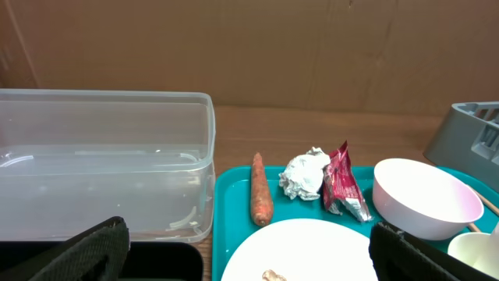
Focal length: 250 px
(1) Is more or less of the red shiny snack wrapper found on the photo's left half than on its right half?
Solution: less
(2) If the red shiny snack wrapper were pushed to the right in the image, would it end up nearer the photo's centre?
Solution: no
